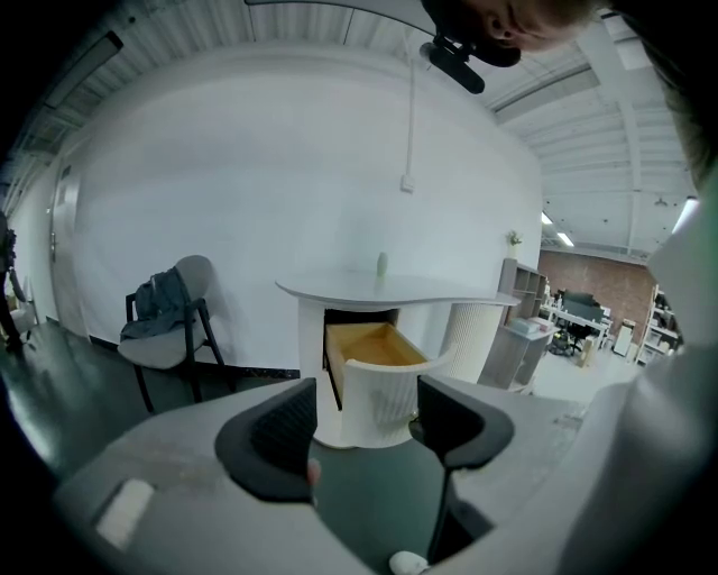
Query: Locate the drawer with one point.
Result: (375, 377)
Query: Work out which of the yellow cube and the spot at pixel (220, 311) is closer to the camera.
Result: The camera can't see the yellow cube from here.
